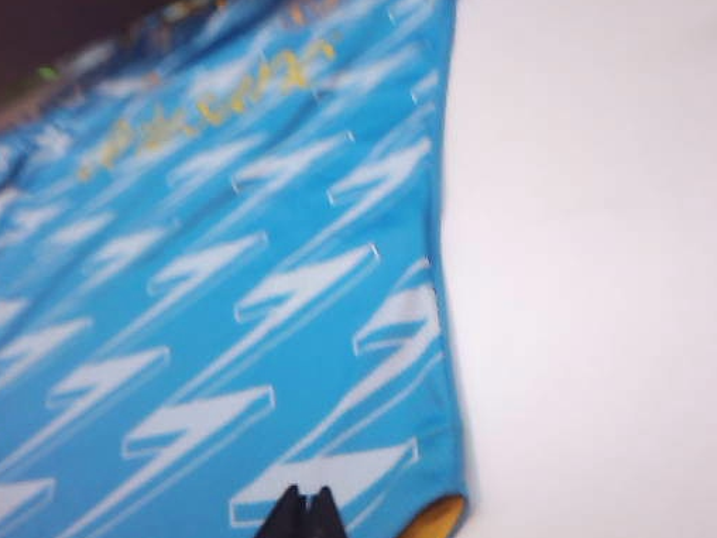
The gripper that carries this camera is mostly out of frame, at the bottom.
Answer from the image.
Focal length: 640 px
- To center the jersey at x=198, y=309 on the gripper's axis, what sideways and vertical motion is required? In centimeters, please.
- Move 10.2cm left and 14.3cm down.
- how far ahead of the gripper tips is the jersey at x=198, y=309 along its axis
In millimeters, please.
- 249mm or so.
